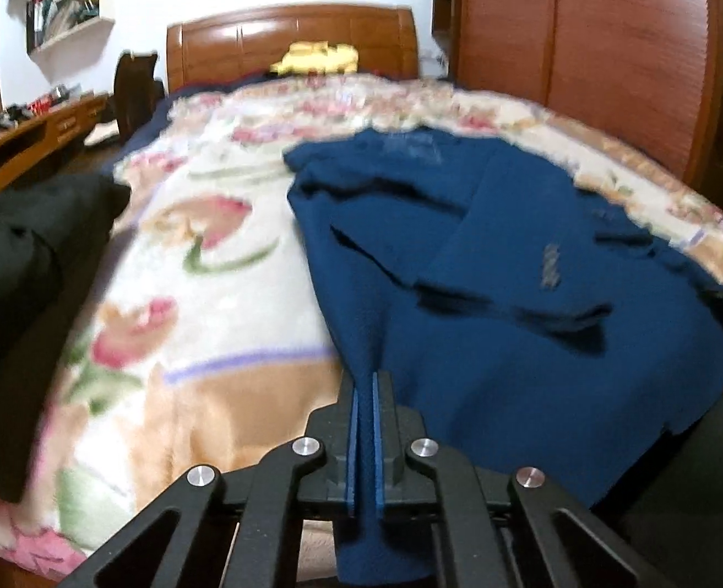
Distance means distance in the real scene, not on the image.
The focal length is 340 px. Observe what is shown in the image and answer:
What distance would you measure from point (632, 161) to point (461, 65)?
1227 millimetres

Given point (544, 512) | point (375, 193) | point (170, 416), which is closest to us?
point (544, 512)

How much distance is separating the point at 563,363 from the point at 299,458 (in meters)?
0.161

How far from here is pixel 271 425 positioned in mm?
162

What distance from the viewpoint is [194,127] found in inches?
34.98

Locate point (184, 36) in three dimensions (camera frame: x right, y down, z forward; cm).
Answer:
(-95.7, -138.6, 124.9)

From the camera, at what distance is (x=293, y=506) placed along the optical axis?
2.35 inches

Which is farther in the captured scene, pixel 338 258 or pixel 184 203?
pixel 184 203

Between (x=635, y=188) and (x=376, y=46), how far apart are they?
5.407ft

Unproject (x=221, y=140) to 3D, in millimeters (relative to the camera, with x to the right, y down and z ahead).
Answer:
(-308, -336, 649)

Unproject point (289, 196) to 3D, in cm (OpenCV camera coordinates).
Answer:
(-7.8, -10.5, 35.3)

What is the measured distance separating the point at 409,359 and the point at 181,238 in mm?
291

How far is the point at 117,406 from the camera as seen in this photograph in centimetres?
16.5

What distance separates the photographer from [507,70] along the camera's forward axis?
3.763ft

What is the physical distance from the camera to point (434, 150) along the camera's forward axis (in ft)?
1.734

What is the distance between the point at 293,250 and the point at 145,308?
14.5cm

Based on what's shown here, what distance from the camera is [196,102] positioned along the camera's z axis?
1.208m

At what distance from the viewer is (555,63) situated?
0.888 metres

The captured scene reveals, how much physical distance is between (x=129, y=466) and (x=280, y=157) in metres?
0.520

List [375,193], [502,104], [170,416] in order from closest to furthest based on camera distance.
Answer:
1. [170,416]
2. [375,193]
3. [502,104]

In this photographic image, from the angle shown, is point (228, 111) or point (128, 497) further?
point (228, 111)

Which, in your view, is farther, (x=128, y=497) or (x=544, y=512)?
(x=128, y=497)

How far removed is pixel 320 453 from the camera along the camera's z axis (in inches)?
2.91
